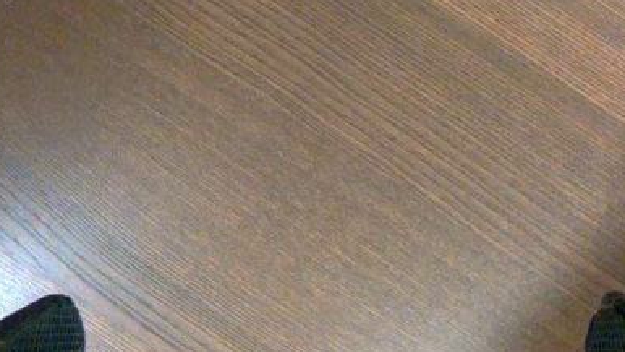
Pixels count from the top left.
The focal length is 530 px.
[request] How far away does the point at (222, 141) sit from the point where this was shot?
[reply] 0.333 m
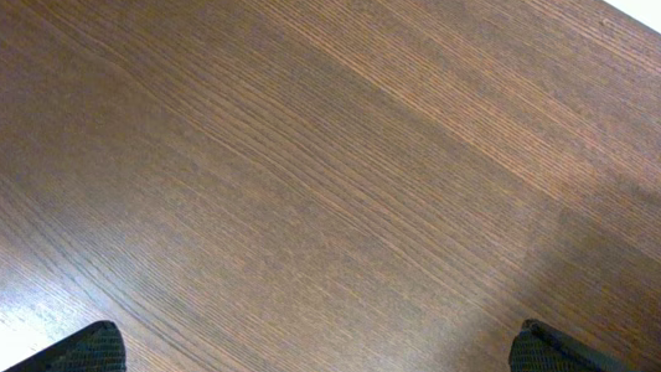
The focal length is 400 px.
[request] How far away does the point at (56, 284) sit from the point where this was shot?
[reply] 0.330 m
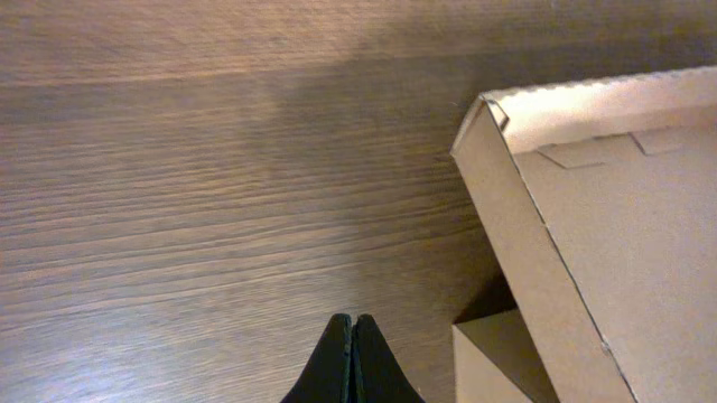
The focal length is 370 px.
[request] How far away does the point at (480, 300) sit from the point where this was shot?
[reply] 0.225 m
